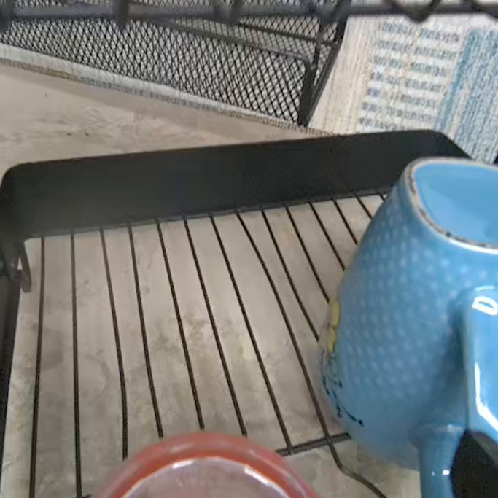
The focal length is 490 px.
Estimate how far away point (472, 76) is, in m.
0.419
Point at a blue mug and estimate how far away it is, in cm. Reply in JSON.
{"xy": [448, 289], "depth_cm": 16.6}
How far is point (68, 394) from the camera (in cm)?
23.9
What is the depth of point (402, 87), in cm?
44.2
